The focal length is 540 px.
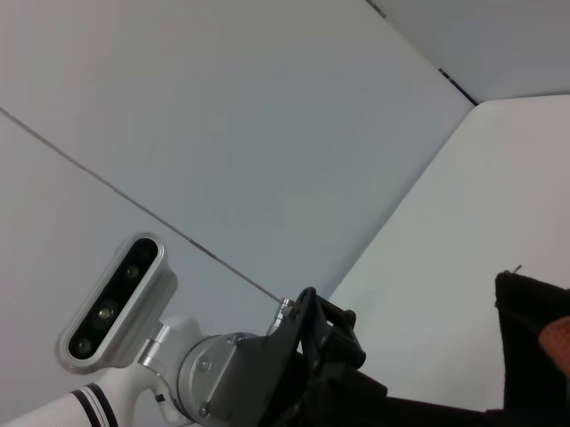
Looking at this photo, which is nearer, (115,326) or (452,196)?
(115,326)

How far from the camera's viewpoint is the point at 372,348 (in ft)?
2.024

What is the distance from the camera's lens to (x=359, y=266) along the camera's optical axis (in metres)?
0.765

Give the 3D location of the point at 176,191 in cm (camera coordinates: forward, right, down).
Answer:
(72.1, -15.3, -3.1)

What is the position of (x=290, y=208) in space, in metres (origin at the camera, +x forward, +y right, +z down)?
(0.765, -0.001, -0.009)

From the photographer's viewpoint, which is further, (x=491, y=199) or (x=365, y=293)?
(x=365, y=293)

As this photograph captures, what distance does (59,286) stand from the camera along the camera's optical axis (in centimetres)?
70.2

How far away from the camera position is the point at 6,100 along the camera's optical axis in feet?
2.144

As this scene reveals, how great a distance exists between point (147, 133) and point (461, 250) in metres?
0.413

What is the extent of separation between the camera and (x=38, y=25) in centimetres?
64.9

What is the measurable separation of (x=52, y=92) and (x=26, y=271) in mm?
228

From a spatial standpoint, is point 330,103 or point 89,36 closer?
point 89,36

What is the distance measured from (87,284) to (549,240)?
0.549 meters

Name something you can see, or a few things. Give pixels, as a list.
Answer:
- bag (530, 330)

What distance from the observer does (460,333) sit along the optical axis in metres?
0.513

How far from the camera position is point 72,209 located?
69.1cm

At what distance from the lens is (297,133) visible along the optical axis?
749 millimetres

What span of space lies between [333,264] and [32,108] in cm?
44.9
